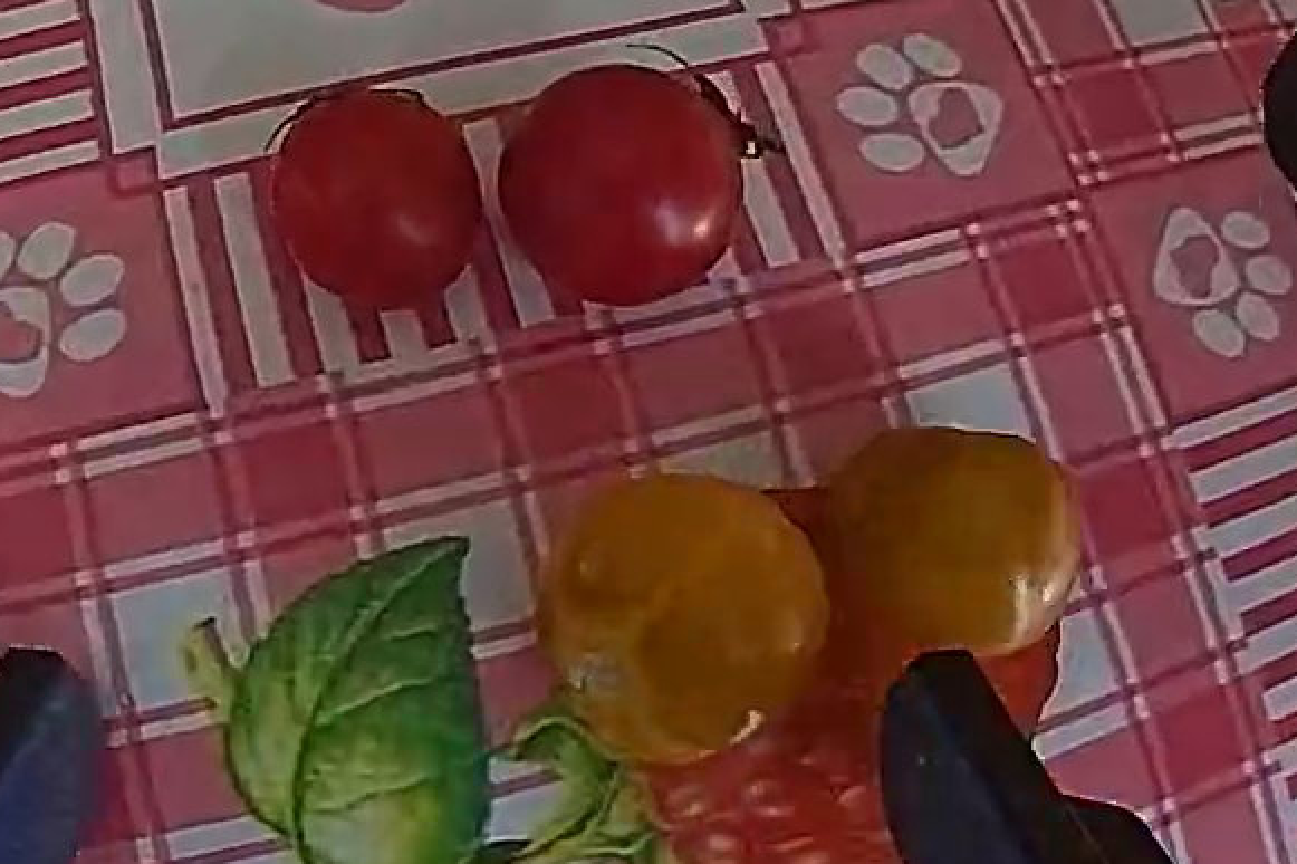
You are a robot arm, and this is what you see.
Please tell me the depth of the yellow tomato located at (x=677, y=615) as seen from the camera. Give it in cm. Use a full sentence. In this image, the depth of the yellow tomato located at (x=677, y=615) is roughly 10.8 centimetres.
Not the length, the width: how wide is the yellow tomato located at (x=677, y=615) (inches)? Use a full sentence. Edge to edge, the yellow tomato located at (x=677, y=615) spans 0.9 inches.
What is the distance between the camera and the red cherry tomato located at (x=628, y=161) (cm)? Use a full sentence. Measured from the camera, the red cherry tomato located at (x=628, y=161) is 12.4 centimetres away.
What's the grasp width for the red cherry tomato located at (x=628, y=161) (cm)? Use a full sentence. The breadth of the red cherry tomato located at (x=628, y=161) is about 2.2 centimetres.
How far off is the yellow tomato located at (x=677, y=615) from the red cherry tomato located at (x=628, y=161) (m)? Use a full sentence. The 3D distance between the red cherry tomato located at (x=628, y=161) and the yellow tomato located at (x=677, y=615) comes to 0.041 metres.
